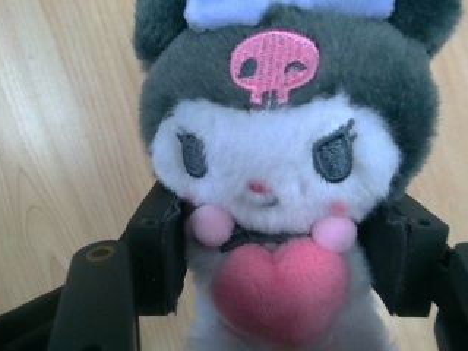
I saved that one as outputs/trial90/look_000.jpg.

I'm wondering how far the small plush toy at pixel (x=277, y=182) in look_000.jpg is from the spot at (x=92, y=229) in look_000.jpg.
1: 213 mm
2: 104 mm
1: 213 mm
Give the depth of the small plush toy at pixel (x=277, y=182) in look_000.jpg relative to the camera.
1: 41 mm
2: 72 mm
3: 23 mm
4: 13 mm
2: 72 mm
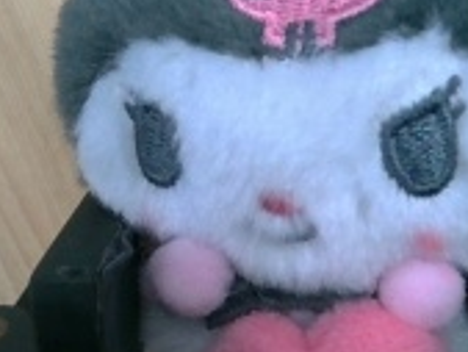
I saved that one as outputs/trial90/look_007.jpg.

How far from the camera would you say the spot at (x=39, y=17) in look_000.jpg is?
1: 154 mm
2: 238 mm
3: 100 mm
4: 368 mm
2: 238 mm
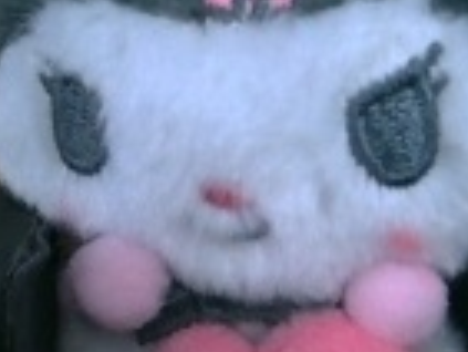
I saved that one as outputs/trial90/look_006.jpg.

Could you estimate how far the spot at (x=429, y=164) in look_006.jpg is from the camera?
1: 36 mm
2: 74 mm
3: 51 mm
2: 74 mm
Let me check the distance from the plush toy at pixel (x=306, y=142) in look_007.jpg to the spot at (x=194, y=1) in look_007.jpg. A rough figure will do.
21 mm
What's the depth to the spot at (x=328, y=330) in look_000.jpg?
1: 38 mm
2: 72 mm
2: 72 mm
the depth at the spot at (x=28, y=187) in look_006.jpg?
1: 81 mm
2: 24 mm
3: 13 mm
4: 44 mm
1: 81 mm
